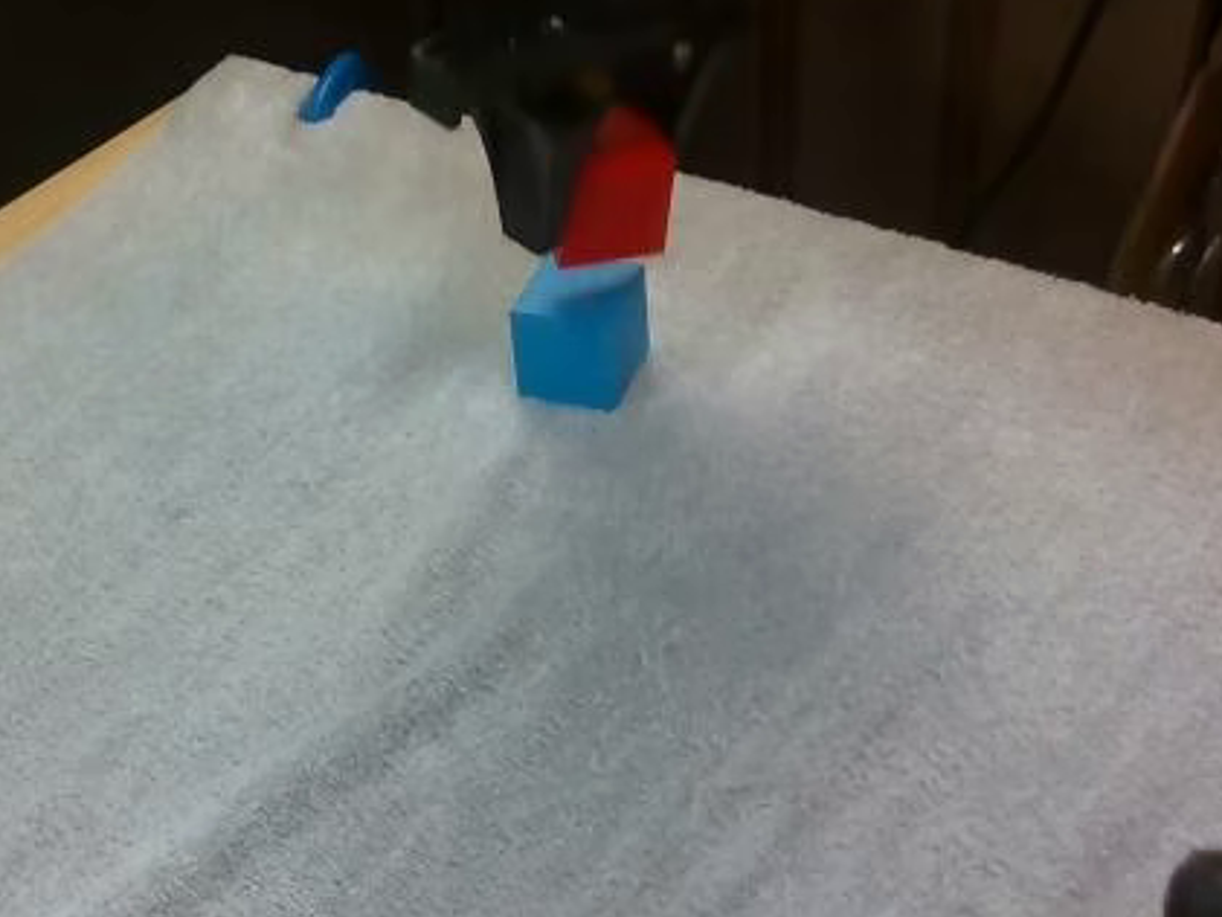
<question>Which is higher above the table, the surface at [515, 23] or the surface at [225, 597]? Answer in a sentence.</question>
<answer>It's the surface at [515, 23].</answer>
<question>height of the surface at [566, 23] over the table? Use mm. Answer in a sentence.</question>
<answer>Its height is 133 mm.</answer>
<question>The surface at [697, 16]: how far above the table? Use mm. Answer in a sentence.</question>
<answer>Its height is 128 mm.</answer>
